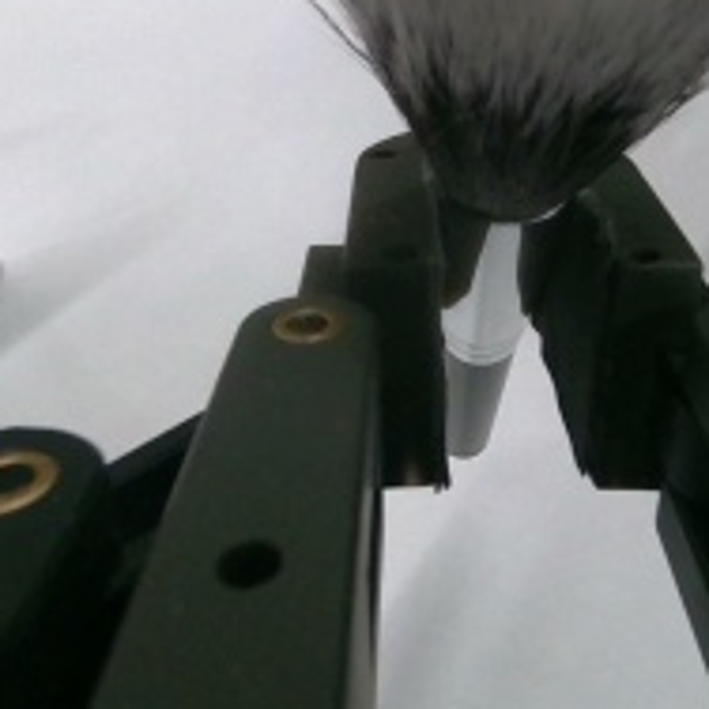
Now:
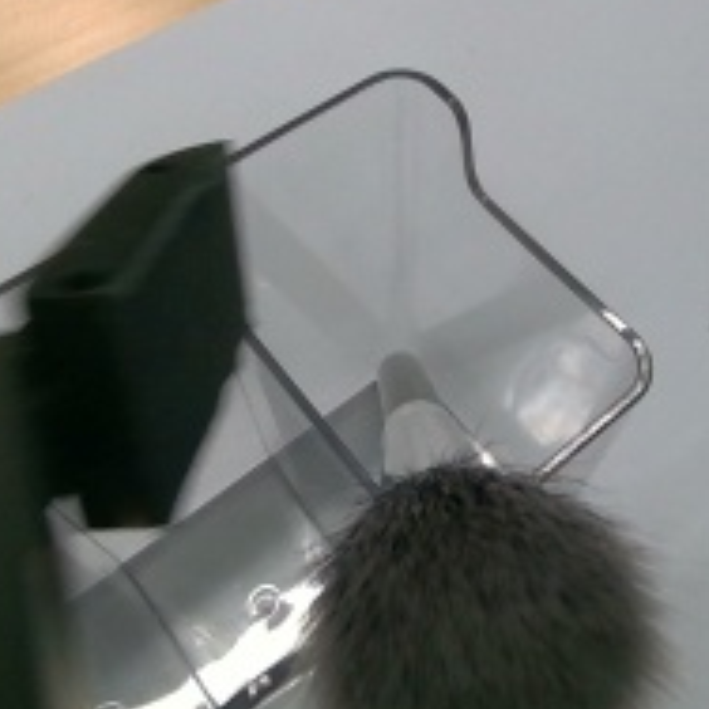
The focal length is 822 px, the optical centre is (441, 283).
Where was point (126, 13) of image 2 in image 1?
out of view
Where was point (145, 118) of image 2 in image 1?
out of view
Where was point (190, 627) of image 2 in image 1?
out of view
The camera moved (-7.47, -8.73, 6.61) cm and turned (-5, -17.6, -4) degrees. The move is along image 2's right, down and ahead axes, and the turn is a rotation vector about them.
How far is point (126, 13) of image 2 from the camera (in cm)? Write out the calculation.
Same point in image 1: out of view, so can't triangulate
Depth by eye ≈ 31.4 cm
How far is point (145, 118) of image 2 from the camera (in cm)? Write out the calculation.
Same point in image 1: out of view, so can't triangulate
Depth by eye ≈ 25.6 cm
